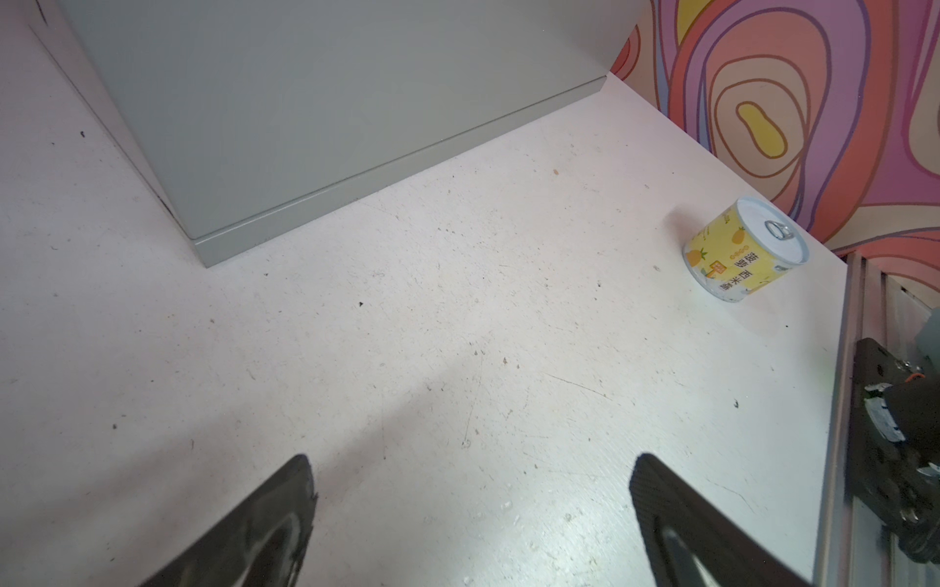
Longest side of the yellow tin — how long? Round it. 10 centimetres
